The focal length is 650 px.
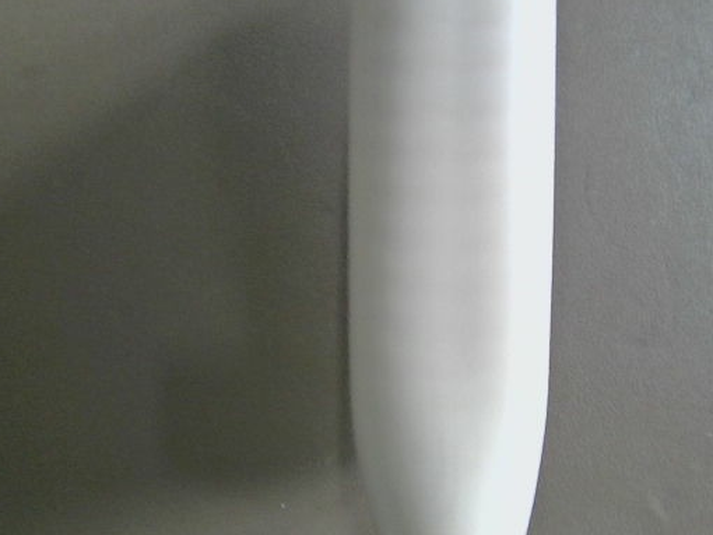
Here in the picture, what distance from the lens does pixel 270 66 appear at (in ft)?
0.642

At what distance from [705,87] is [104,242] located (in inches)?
7.30

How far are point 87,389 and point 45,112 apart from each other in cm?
8.4

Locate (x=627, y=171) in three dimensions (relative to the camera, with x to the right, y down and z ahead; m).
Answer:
(0.080, -0.029, 0.190)

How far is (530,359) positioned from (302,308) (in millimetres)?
113

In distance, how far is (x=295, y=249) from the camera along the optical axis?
19.5 cm

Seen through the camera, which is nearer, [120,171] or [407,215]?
[407,215]

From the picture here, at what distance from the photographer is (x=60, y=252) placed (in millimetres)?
198

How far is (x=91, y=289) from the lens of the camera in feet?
0.648

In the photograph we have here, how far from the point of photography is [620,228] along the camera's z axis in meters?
0.189

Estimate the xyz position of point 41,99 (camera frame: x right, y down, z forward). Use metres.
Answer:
(-0.095, -0.050, 0.199)

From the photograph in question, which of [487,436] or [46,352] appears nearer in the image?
[487,436]

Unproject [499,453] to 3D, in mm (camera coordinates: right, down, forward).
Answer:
(19, 25, 85)

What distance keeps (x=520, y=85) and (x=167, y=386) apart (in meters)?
0.146

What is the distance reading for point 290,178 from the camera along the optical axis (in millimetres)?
195

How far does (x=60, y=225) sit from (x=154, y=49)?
0.060 meters

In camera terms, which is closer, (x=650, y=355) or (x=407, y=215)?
(x=407, y=215)

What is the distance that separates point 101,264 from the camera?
0.197 meters

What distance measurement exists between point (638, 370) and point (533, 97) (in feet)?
0.415

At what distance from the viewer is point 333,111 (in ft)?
0.638

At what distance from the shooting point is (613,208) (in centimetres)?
19.0
